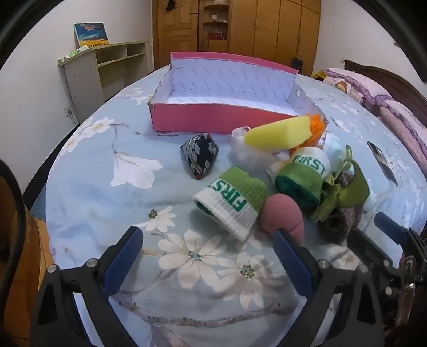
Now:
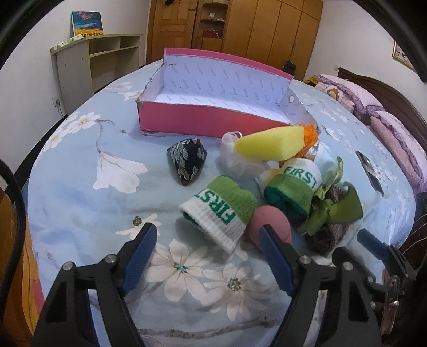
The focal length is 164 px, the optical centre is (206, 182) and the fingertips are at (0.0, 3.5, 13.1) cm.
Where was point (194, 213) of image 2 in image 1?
[206, 201]
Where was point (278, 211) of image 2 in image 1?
[290, 199]
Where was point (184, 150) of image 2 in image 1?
[196, 145]
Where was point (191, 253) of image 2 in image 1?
[205, 242]
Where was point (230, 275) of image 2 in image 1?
[244, 262]
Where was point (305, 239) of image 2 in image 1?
[318, 227]
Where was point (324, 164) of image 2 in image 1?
[333, 153]
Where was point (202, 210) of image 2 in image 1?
[215, 198]
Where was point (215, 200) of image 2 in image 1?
[227, 189]
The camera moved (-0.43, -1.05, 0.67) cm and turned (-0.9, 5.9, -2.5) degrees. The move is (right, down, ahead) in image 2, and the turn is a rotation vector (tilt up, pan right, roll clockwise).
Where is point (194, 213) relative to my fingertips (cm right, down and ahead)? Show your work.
Match in image 1: (206, 201)
Lens distortion: small
Without the rotation = (206, 201) rotated by (0.9, -5.9, 2.5) degrees = (188, 198)
Parallax in y = 198 − 213 = -15 px
Pixels from centre = 198 − 182 = 16 px
Depth = (focal length × move down − pixels from centre × move ahead) ÷ parallax = (164 × (-1.05) − 16 × 0.67) ÷ (-15) = (-172.2 − 10.72) ÷ (-15) = -182.92 ÷ (-15) = 12.2 cm
Right of the camera = (x − centre x) × depth ÷ focal length = (194 − 206) × 12.2 ÷ 164 = -0.9 cm
Down from the camera = (y − centre y) × depth ÷ focal length = (213 − 182) × 12.2 ÷ 164 = 2.3 cm
Offset = (right, down, depth) − fingertips = (-0.9, 2.3, 12.2) − (0.0, 3.5, 13.1) = (-0.9, -1.2, -0.9) cm
Between the fingers? maybe
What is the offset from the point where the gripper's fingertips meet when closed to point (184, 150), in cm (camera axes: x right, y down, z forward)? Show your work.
Match in image 1: (196, 145)
Lens distortion: small
Without the rotation = (196, 145) rotated by (0.9, -5.9, 2.5) degrees = (181, 141)
Parallax in y = 141 − 150 = -9 px, too small to triangulate
Depth ≈ 15.9 cm
Right of the camera = (x − centre x) × depth ÷ focal length = (184 − 206) × 15.9 ÷ 164 = -2.1 cm
Down from the camera = (y − centre y) × depth ÷ focal length = (150 − 182) × 15.9 ÷ 164 = -3.1 cm
Offset = (right, down, depth) − fingertips = (-2.1, -3.1, 15.9) − (0.0, 3.5, 13.1) = (-2.1, -6.6, 2.8) cm
Between the fingers? no
